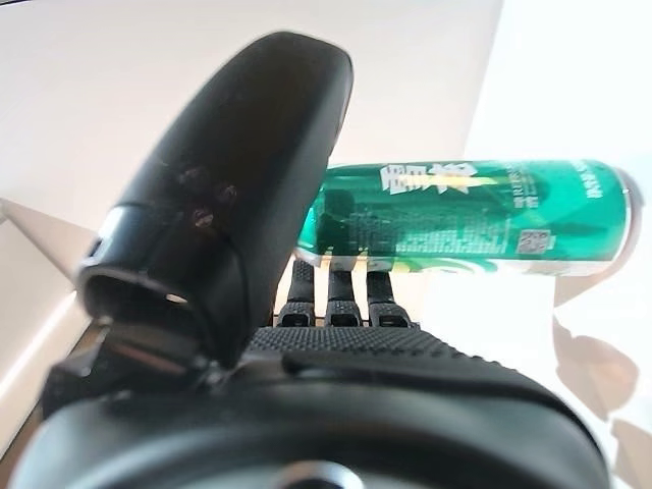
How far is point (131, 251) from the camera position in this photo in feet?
0.155

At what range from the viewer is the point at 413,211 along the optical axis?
0.114 m

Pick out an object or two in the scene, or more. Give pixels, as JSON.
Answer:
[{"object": "can", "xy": [469, 219]}]

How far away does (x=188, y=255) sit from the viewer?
48 mm

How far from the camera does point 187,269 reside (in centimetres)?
4.8

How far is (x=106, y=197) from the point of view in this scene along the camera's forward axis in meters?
0.517
